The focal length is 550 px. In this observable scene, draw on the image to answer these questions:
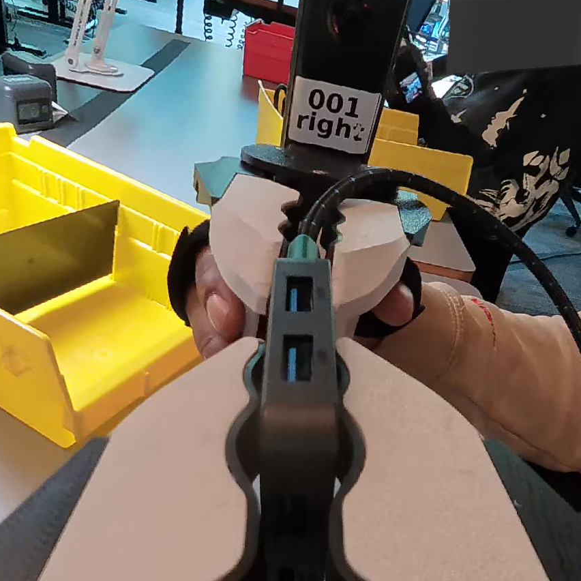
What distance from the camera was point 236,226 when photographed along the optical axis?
0.179 m

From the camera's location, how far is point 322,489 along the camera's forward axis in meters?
0.092

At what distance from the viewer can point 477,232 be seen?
1032mm

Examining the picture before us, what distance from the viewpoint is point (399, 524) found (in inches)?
2.90

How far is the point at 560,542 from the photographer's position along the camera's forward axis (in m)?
0.071

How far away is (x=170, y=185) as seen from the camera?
2.536 feet
